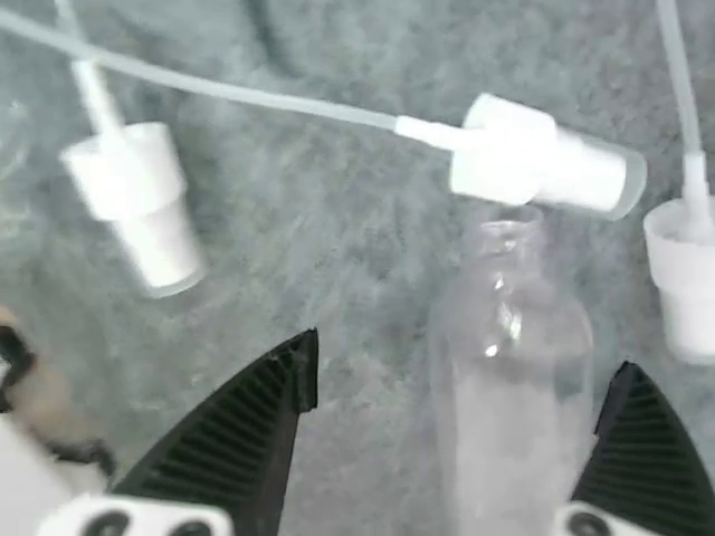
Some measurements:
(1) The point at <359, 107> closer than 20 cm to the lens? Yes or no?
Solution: yes
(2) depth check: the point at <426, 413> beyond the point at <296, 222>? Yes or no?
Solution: yes
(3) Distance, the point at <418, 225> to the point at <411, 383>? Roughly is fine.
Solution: roughly 6 cm
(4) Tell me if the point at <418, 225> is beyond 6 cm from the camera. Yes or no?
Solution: yes
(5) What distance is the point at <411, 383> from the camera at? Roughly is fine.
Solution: roughly 17 cm
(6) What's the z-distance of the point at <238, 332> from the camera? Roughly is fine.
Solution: roughly 16 cm
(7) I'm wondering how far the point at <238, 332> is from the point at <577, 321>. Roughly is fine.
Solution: roughly 11 cm
